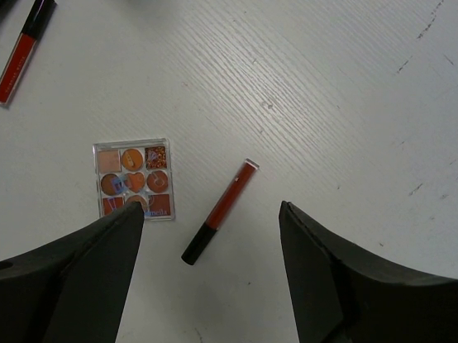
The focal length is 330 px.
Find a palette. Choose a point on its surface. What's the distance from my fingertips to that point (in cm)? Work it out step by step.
Where the fingertips would meet: pixel (210, 209), depth: about 14.9 cm
Palette: pixel (133, 169), depth: about 28.4 cm
Forward = object depth - fingertip depth = 28.4 - 14.9 = 13.5 cm
Right of the fingertips: about -7.3 cm
Down from the fingertips: about -2.1 cm
Total distance = sqrt(forward^2 + right^2 + down^2) = sqrt(13.5^2 + (-7.3)^2 + (-2.1)^2) = 15.5 cm
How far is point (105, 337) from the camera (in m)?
0.107
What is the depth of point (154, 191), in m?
0.284
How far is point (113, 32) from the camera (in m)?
0.282
